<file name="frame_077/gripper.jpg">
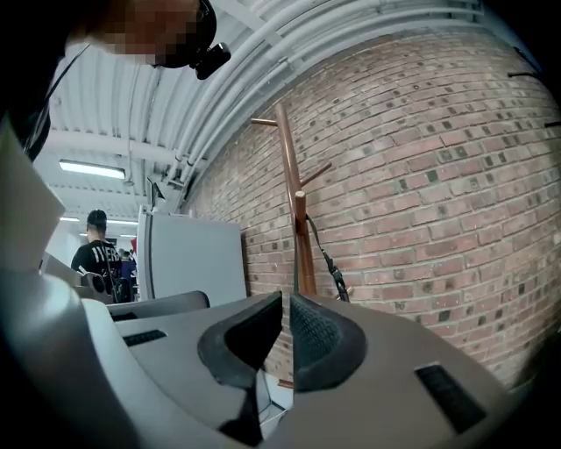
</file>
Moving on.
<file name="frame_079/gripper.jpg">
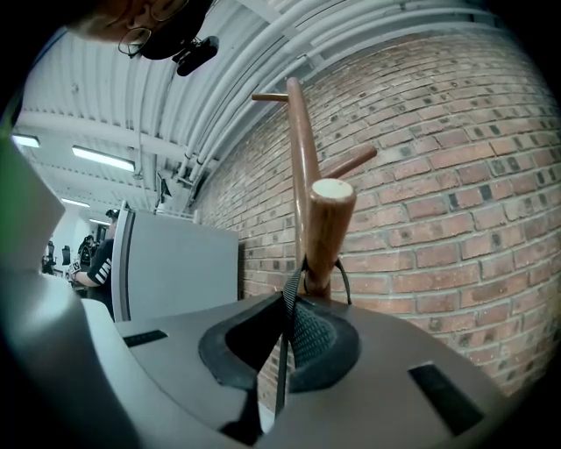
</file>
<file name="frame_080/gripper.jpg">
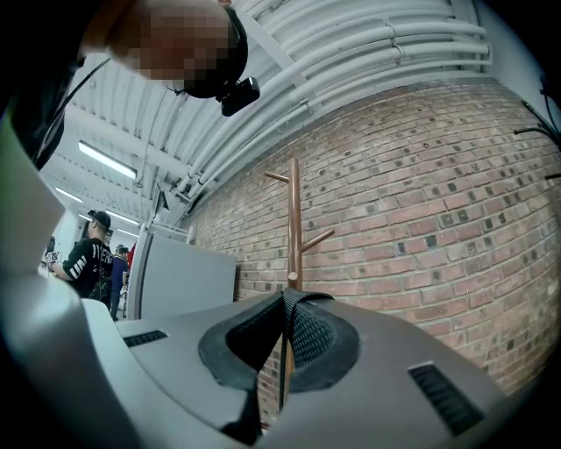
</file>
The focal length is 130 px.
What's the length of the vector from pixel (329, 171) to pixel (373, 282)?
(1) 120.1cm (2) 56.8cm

2

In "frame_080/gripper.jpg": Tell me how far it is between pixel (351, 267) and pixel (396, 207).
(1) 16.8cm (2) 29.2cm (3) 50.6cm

2

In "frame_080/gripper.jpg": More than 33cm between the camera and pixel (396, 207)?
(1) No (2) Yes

2

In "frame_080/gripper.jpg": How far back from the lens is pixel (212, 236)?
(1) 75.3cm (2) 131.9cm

2

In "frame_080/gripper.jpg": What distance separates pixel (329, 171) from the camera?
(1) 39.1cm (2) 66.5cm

2

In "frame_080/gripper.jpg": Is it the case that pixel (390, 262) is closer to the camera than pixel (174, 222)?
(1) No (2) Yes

2

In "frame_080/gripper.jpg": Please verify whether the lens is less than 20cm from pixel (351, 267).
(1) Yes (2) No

2

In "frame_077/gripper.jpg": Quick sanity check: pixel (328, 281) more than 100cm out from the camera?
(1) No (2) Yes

1

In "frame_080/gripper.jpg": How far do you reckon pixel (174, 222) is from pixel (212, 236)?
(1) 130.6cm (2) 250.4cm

2

